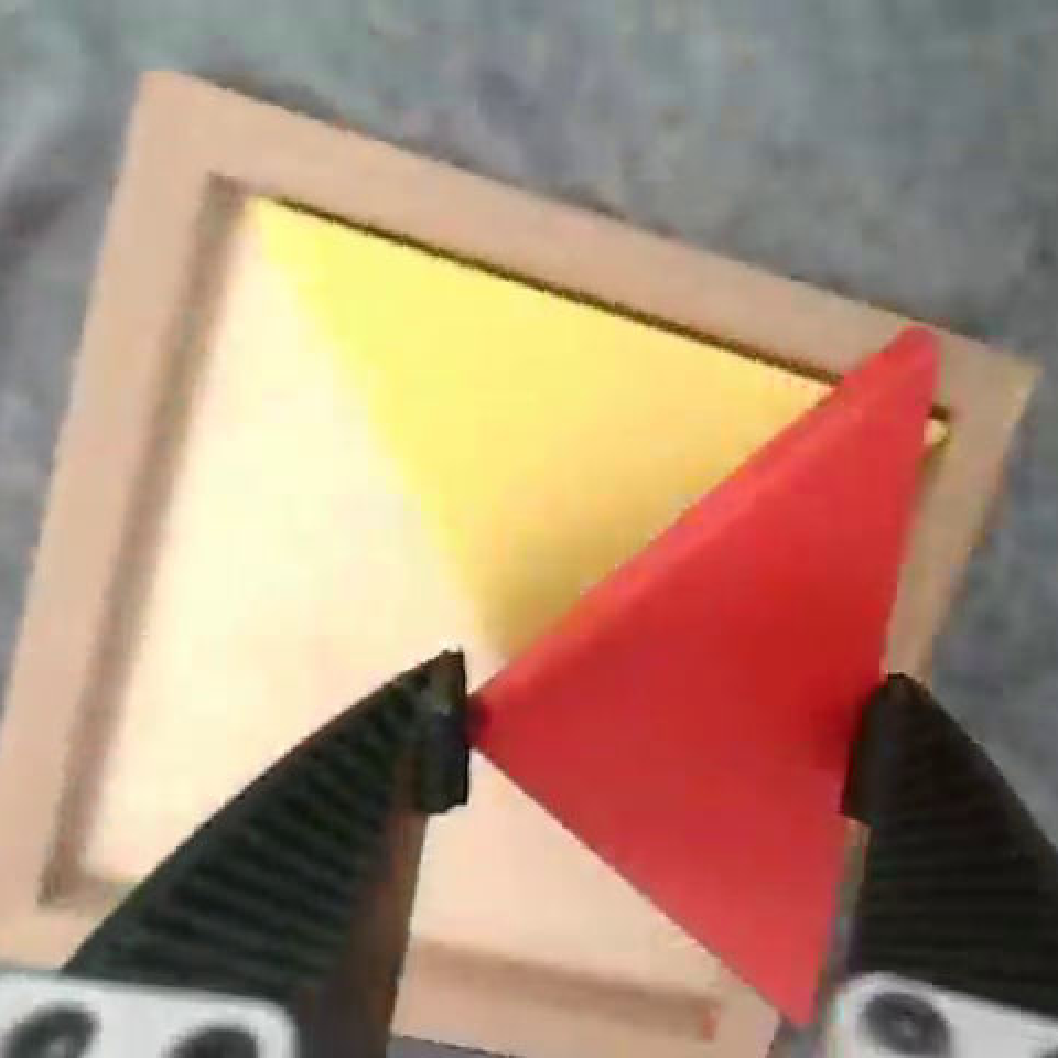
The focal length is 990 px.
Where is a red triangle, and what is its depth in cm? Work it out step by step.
Position in the image: (679, 721)
Edges: (566, 617), (875, 679)
Size in the image = √((875 − 566)² + (679 − 617)²) = 315 px
Real size ≈ 4.0 cm
Depth = focal length × real size / size in the image = 990 × 4.0 / 315 = 12.6 cm
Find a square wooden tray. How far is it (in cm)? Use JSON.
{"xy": [208, 148], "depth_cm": 12.0}
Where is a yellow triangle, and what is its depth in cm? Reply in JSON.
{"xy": [552, 424], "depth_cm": 13.1}
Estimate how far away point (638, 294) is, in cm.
12.9
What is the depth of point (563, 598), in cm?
13.6
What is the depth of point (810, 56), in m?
0.133
